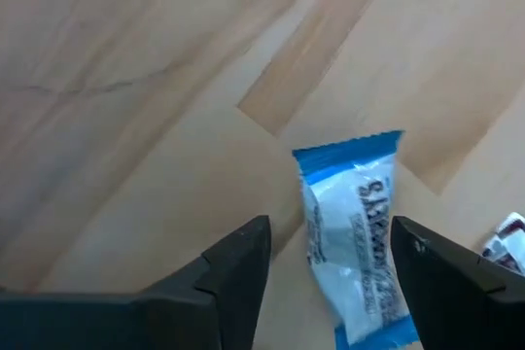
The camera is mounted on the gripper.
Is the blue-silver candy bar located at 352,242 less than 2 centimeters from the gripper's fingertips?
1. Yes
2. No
1
